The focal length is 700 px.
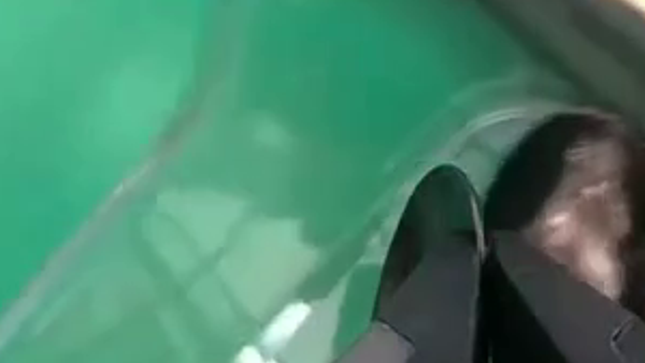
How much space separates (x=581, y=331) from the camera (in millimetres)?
71

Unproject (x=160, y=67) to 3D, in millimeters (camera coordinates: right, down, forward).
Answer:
(-42, -31, 195)

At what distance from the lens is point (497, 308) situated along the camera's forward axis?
0.299 ft

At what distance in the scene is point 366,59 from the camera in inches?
6.98

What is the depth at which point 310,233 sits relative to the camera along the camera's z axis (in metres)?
0.178

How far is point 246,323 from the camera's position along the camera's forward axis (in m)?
0.181

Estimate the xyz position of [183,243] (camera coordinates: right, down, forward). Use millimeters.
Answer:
(-35, 16, 189)

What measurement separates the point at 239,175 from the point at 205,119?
0.71 inches

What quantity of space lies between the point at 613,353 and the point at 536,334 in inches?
0.42

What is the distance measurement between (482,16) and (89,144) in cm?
11.0

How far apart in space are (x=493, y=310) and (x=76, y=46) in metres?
0.153

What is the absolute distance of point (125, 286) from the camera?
19.3 cm

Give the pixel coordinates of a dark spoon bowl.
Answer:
[618, 222]

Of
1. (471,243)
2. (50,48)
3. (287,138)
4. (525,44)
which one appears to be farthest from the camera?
(50,48)

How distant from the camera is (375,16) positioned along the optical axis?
177 mm

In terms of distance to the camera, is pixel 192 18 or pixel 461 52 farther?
pixel 192 18

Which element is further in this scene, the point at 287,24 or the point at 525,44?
the point at 287,24

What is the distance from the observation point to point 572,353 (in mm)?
67
